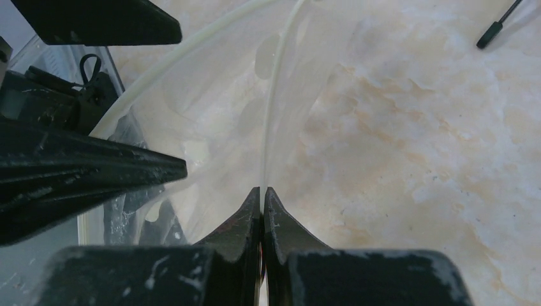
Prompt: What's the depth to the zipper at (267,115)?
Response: 317 mm

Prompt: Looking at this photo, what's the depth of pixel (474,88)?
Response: 249 mm

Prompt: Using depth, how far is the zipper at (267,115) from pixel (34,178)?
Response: 241 mm

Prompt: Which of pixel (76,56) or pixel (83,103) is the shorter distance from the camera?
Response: Pixel (83,103)

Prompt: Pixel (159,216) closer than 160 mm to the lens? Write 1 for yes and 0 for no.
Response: 0

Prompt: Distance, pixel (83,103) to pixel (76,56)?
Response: 192 mm

